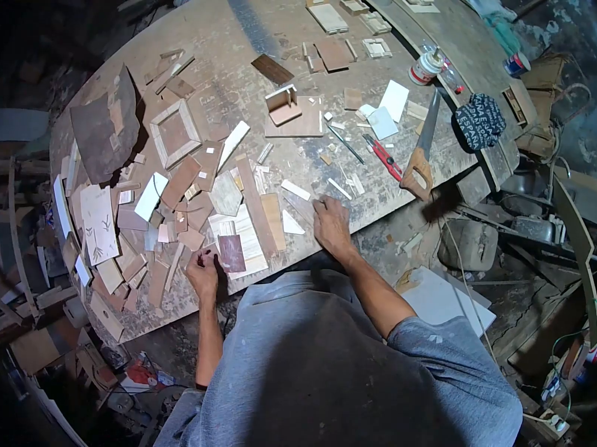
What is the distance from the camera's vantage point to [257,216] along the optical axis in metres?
0.614

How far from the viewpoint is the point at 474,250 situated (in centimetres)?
102.7

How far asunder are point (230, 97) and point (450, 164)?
74.6 centimetres

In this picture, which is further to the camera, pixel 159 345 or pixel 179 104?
pixel 159 345

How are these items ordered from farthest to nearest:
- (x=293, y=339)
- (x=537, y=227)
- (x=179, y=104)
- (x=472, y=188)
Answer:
1. (x=537, y=227)
2. (x=472, y=188)
3. (x=179, y=104)
4. (x=293, y=339)

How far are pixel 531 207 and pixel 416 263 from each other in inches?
37.14

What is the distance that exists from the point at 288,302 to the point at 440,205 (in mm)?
1493

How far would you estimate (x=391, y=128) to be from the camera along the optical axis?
60.4 cm

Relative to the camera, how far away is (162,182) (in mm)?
615

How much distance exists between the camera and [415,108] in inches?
24.01

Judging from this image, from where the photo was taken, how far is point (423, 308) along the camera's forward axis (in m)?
1.147

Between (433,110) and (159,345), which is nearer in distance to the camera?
(433,110)

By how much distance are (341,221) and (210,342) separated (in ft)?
1.332

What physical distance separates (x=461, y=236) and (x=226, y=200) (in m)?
1.329

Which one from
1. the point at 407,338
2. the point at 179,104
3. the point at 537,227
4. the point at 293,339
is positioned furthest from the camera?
the point at 537,227

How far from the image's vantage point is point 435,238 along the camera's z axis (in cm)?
139.3

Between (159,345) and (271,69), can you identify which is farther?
(159,345)

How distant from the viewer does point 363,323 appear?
1.260 feet

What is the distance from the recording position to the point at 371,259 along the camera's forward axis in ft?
4.761

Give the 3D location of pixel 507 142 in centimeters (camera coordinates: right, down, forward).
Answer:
(86.0, -34.5, 60.7)

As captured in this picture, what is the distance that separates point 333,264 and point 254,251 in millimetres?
217

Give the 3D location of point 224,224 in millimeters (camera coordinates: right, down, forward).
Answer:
(-199, 2, 591)

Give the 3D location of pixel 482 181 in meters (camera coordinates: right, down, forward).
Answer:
(0.680, -0.160, 0.641)
